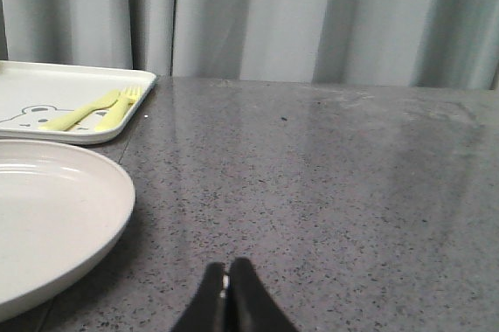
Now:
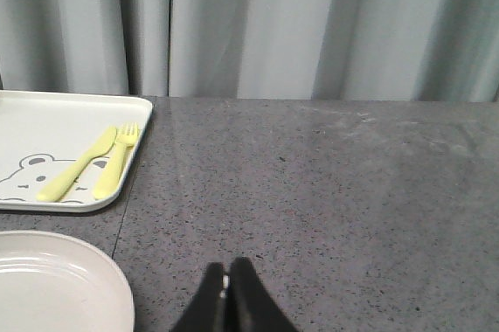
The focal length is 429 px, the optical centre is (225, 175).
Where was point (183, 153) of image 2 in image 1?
[186, 111]
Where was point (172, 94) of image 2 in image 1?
[175, 74]
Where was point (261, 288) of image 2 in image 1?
on the gripper
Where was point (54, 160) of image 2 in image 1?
[57, 109]
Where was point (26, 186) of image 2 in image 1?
[28, 125]
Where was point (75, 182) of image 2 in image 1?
[77, 124]
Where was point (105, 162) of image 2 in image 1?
[106, 113]
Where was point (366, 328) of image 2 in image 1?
[371, 232]
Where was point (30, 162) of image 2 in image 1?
[32, 110]
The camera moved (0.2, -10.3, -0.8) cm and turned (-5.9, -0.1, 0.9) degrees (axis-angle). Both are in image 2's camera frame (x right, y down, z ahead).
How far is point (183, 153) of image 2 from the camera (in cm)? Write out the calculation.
Same point in image 1: (186, 111)
Lens distortion: small
Without the rotation = (186, 111) rotated by (5.9, 0.1, -0.9) degrees = (185, 66)
Parallax in y = 66 − 153 = -87 px
Pixels from centre = 66 − 175 = -109 px
Depth = (focal length × move down − pixels from centre × move ahead) / parallax = (429 × (-10.3) − (-109) × (-0.8)) / (-87) = (-4418.7 − 87.2) / (-87) = -4505.9 / (-87) = 51.8 cm
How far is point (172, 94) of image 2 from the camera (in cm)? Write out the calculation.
Same point in image 1: (175, 74)
Lens distortion: small
Without the rotation = (175, 74) rotated by (5.9, 0.1, -0.9) degrees = (172, 27)
Parallax in y = 27 − 94 = -67 px
Pixels from centre = 27 − 175 = -148 px
Depth = (focal length × move down − pixels from centre × move ahead) / parallax = (429 × (-10.3) − (-148) × (-0.8)) / (-67) = (-4418.7 − 118.4) / (-67) = -4537.1 / (-67) = 67.7 cm
